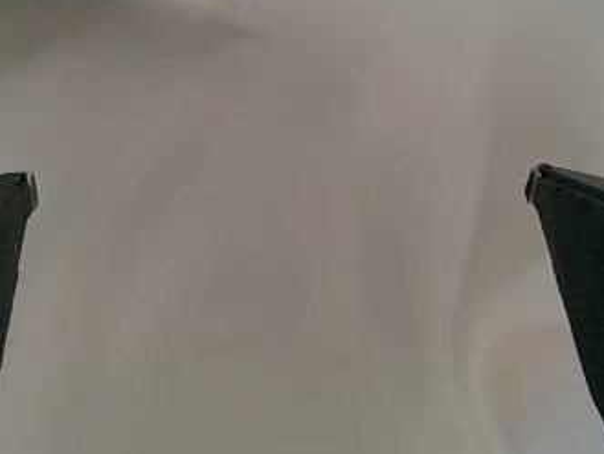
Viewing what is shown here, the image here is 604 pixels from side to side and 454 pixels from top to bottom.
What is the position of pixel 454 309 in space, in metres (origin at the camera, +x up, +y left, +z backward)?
(-0.023, -0.043, -0.213)

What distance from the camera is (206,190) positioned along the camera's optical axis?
9.29 inches

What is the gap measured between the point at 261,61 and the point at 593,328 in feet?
0.730

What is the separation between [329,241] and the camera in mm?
226

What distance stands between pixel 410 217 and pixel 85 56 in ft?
0.472

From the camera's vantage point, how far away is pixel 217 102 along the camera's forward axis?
10.62 inches

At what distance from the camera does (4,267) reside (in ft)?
0.289

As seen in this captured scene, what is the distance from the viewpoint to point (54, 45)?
28.2 centimetres

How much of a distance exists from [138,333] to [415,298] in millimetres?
79

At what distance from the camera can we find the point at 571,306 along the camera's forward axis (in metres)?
0.096

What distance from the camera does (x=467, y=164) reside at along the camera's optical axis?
26.0 centimetres

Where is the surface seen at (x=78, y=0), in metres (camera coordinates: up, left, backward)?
(0.099, 0.098, -0.303)

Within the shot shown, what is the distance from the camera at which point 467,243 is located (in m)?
0.233

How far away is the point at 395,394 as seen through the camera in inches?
7.55

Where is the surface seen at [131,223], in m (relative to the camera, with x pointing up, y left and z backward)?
(0.001, 0.052, -0.221)
